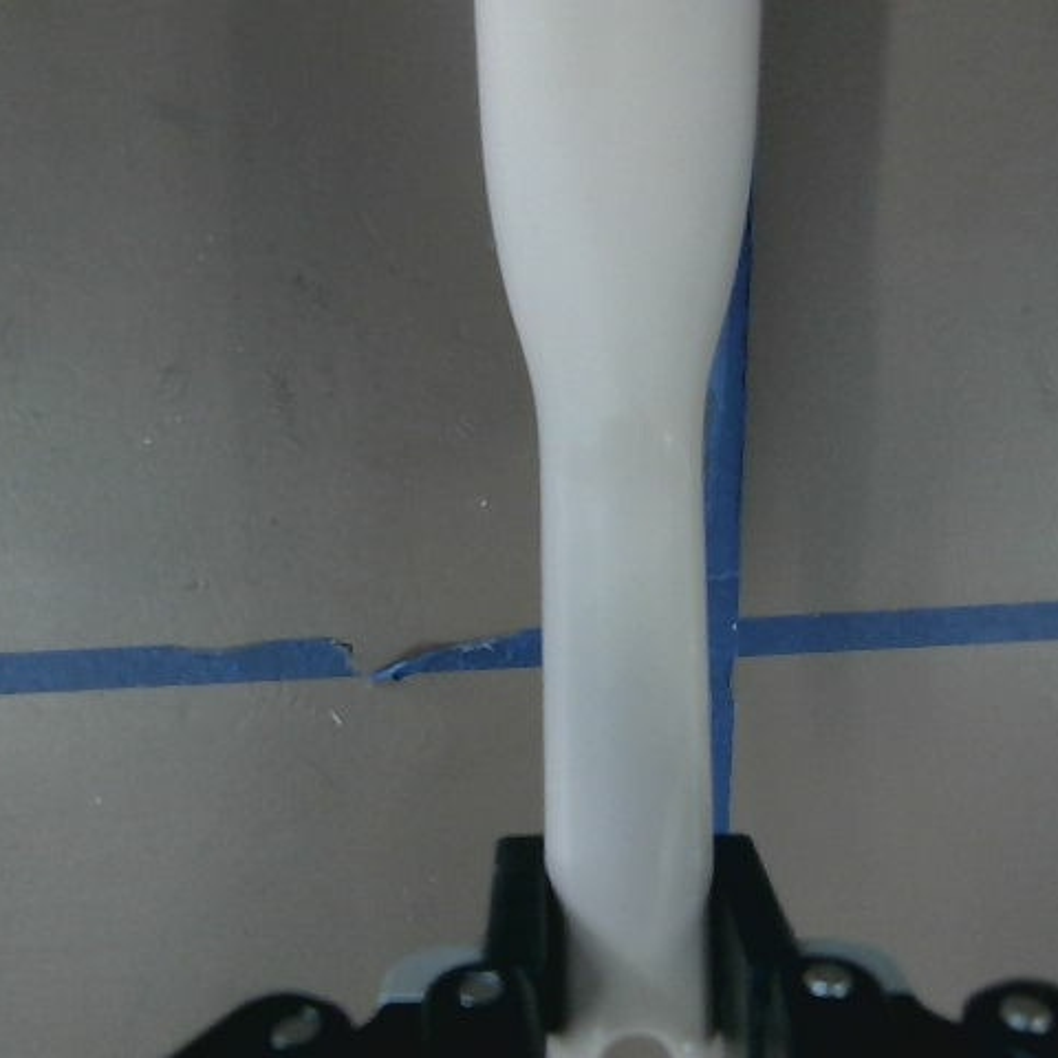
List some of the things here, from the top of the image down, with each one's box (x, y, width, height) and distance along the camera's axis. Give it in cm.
1. blue tape: [705, 223, 47, 610], 21.5 cm
2. blue tape: [370, 628, 172, 55], 23.1 cm

